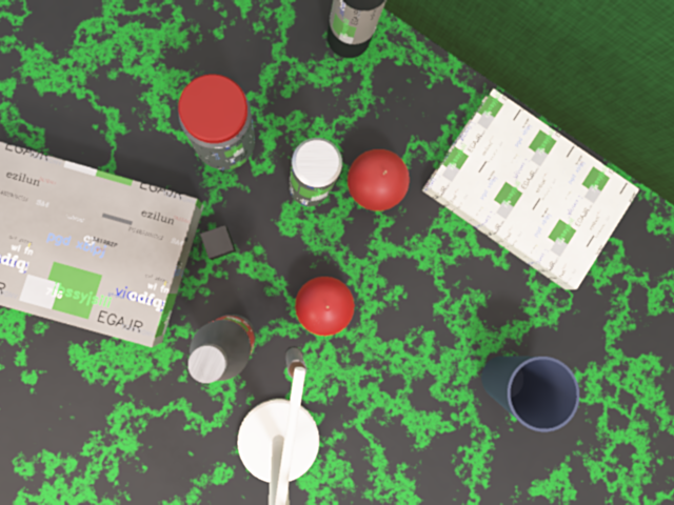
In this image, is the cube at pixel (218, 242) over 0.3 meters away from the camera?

Yes

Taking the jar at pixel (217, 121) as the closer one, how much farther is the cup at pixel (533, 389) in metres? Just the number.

0.120

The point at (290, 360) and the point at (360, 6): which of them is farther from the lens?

point at (360, 6)

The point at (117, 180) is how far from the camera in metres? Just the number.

0.580

